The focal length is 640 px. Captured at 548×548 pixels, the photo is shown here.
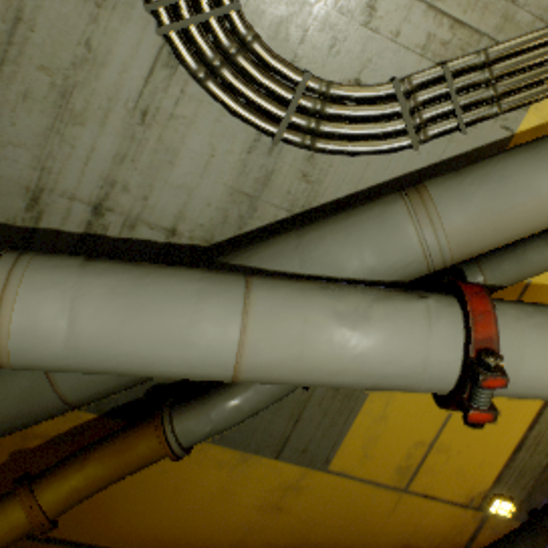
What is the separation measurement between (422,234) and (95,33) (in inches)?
79.5

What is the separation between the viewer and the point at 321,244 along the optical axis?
3.39 metres

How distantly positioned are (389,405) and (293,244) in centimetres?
181

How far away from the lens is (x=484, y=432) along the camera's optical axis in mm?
4850

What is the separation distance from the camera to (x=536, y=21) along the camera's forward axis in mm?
3460

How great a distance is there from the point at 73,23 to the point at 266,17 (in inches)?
38.9

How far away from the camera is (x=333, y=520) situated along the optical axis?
5145 millimetres

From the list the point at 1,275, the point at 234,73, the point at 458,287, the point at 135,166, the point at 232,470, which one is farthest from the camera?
the point at 232,470

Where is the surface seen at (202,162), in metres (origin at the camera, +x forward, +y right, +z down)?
(3.84, -0.39, -0.66)

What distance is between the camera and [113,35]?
3509 millimetres

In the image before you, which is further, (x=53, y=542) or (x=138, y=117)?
(x=53, y=542)

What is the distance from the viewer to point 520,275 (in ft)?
12.5

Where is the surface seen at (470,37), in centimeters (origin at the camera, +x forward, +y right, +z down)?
(351, 115, -139)

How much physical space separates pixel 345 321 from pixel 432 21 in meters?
1.81

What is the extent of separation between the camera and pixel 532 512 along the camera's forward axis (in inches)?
201

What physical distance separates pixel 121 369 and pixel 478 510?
11.3 ft

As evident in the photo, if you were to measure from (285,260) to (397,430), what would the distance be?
79.3 inches

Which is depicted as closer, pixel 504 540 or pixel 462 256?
pixel 462 256

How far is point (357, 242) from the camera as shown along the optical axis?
11.0ft

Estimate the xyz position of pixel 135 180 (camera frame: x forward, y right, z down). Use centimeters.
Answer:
(388, -76, -56)

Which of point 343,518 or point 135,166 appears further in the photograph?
point 343,518

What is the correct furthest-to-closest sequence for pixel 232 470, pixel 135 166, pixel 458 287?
pixel 232 470
pixel 135 166
pixel 458 287

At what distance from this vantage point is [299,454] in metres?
4.84
